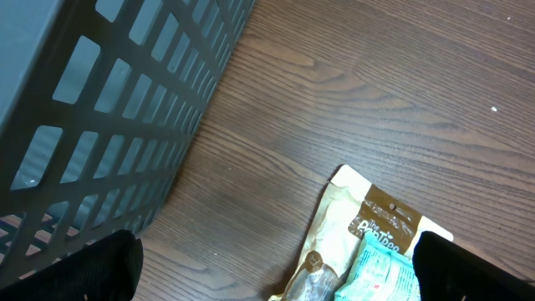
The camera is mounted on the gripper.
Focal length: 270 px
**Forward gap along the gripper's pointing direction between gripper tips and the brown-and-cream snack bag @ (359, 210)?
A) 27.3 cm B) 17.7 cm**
B

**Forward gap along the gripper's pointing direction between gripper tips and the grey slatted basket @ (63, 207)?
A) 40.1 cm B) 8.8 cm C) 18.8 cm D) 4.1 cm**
D

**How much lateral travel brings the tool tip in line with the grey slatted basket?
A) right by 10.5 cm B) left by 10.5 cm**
B

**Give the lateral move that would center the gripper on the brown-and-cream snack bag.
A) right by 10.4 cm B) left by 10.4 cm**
A

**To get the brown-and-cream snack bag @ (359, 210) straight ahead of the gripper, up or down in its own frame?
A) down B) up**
A

